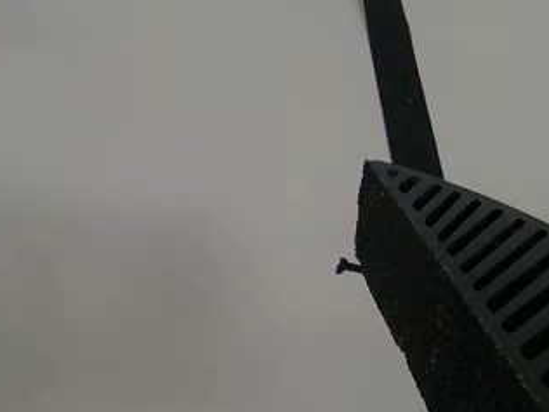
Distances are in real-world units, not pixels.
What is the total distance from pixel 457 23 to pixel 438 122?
87 mm

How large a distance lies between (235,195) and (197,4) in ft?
0.483

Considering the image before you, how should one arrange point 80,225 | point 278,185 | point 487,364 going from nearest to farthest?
point 487,364 → point 80,225 → point 278,185

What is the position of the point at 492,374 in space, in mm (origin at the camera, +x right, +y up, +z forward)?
(25, -19, 83)

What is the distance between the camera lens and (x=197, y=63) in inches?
15.15

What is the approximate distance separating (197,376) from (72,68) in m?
0.194

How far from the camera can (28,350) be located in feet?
0.902

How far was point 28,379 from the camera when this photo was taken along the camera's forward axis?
26.8cm

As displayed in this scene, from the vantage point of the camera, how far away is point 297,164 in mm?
349

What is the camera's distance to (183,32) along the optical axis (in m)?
0.400

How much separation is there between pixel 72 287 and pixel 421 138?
0.194 meters

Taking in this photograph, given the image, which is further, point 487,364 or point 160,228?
point 160,228

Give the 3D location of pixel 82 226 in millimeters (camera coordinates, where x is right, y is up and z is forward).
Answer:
(-90, -10, 313)

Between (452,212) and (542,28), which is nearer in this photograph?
(452,212)

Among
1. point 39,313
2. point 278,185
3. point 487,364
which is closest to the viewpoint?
point 487,364

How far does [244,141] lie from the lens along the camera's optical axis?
1.165ft

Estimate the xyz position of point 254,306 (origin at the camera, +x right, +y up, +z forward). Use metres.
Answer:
(-0.009, -0.044, 0.300)

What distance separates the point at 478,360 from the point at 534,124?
0.324 m

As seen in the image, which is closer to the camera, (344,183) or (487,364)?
(487,364)

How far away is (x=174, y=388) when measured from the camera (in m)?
0.274

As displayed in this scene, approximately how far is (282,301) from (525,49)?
22.7cm

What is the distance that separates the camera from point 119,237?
312mm

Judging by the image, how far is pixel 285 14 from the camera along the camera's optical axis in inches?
16.44
